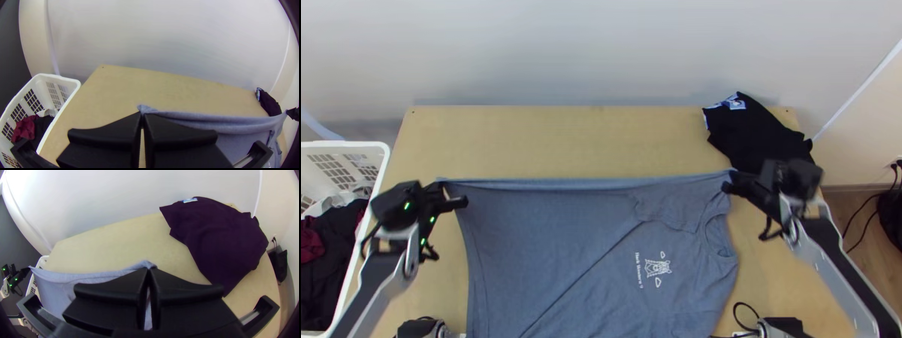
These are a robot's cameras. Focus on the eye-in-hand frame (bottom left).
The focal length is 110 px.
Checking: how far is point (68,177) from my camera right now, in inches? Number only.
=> 14.1
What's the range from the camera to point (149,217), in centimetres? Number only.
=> 42.0
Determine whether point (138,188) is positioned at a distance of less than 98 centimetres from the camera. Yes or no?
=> yes
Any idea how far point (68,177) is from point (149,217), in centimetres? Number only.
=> 48.4
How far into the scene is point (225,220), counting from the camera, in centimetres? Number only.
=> 22.2
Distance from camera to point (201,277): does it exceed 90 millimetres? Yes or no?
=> yes
